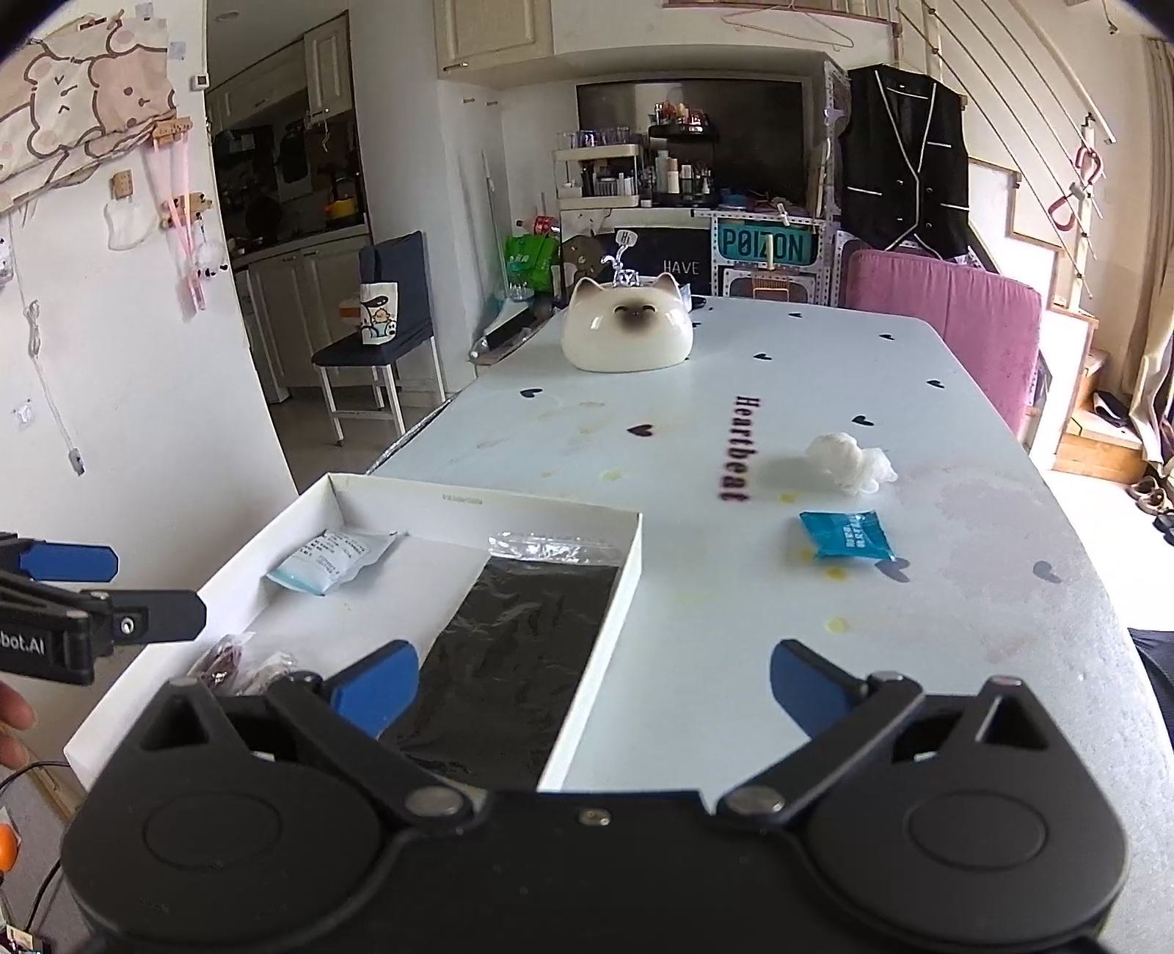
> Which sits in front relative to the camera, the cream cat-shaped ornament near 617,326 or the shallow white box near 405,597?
shallow white box
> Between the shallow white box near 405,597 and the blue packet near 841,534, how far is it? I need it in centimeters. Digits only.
31.5
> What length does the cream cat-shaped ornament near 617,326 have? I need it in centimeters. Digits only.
16.3
